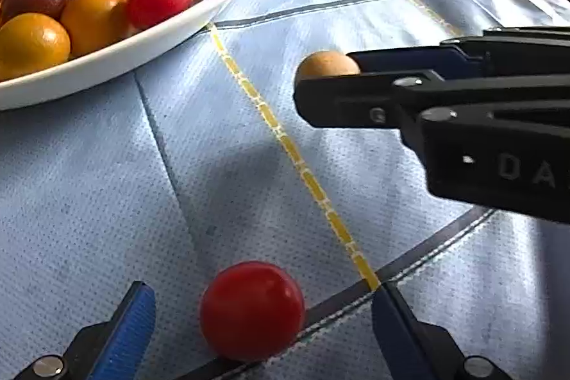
> Relative to the red tomato at x=252, y=307, is the white plate at x=59, y=81 on the left or the right in the image?
a. left
b. right
a
> Does the red tomato at x=252, y=307 come in narrower than 0.05 m?
a. No
b. Yes
b
> Is the white plate at x=59, y=81 down or up from the red tomato at x=252, y=307 as it appears in the image?
a. up
b. down
a
